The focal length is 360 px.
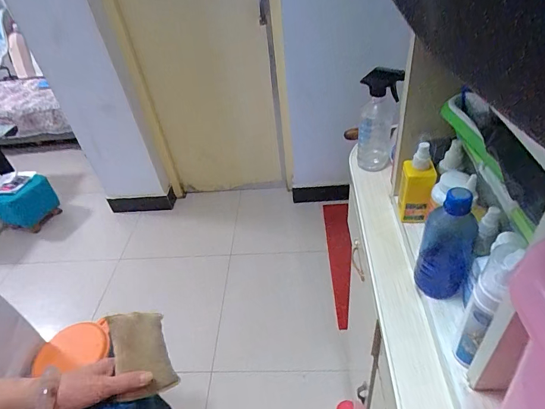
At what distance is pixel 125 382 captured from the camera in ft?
1.508

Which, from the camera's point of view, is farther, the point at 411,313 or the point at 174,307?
the point at 174,307

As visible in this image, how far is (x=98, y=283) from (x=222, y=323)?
0.745 m

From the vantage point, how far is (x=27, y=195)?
6.714 feet

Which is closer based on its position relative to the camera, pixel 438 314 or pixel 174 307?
pixel 438 314

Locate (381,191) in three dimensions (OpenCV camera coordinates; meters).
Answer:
(0.235, -0.029, 0.773)

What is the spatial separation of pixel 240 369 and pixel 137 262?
0.858m

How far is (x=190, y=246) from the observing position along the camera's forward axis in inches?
77.94

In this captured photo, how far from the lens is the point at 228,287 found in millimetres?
1732

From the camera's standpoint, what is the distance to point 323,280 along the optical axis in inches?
66.71

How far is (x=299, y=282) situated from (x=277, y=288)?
0.110 m

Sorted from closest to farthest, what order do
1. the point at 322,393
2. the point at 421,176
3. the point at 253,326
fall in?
the point at 421,176 < the point at 322,393 < the point at 253,326

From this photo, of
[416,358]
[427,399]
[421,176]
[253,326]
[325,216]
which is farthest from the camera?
[325,216]

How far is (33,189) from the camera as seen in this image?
6.777 feet

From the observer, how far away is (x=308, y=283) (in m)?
1.709

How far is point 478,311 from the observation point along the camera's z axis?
395mm

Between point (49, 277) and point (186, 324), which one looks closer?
point (186, 324)

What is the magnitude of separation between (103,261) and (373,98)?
1.726m

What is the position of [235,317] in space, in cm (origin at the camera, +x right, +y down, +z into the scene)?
(-16.4, 50.8, 161.0)

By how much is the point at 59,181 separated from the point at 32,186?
0.496 m

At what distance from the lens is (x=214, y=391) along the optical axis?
4.440ft

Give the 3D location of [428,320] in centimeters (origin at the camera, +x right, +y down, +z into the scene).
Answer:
(22.7, 16.9, 52.6)

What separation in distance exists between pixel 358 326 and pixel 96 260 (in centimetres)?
141.6
